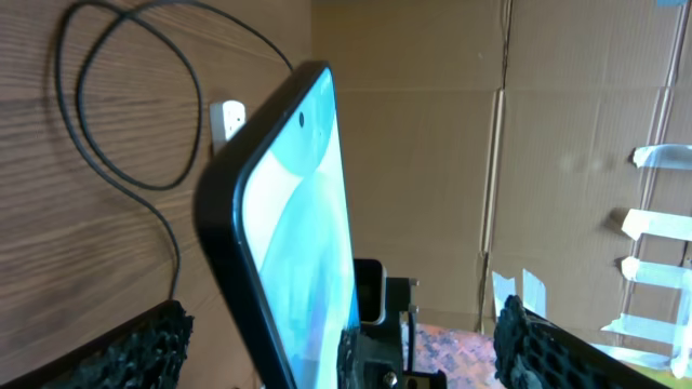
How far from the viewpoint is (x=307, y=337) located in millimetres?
90

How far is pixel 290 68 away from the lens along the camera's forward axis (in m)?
0.748

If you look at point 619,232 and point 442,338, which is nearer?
point 619,232

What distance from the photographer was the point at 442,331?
0.921m

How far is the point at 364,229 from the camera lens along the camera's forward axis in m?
0.913

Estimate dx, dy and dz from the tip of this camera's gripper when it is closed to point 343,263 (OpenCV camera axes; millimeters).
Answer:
(0, -8, 38)

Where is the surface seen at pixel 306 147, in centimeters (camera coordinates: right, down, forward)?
(-1.0, -1.1, 8.3)

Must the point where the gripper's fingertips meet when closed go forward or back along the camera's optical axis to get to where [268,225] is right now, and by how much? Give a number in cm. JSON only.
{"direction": "back", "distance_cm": 3.2}

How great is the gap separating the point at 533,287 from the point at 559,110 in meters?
0.408

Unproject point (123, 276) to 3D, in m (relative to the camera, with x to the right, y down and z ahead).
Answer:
(-0.244, 0.089, 0.381)

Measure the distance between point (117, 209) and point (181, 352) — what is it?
342 mm

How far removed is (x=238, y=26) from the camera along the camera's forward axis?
55.9 cm

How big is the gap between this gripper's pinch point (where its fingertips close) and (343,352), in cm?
4.7

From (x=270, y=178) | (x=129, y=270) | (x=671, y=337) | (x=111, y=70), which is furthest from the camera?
(x=671, y=337)

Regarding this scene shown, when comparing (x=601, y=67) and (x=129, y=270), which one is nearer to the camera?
(x=129, y=270)

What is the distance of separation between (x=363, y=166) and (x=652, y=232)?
0.641 m

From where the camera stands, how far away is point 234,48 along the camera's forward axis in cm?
55.3

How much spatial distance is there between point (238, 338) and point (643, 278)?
2.804 feet

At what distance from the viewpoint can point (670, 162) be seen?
708 mm

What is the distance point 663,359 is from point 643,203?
0.364 m

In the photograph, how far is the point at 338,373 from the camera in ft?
0.423

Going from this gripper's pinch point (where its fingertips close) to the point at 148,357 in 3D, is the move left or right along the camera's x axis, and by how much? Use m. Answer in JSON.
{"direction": "left", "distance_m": 0.043}

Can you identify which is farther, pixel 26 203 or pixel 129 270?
pixel 129 270

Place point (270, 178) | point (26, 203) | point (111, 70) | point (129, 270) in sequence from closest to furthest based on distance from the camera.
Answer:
1. point (270, 178)
2. point (26, 203)
3. point (111, 70)
4. point (129, 270)

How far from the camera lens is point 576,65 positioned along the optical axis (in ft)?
2.379

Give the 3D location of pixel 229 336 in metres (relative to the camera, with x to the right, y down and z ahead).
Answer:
(-0.196, 0.237, 0.586)

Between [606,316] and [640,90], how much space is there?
0.498 metres
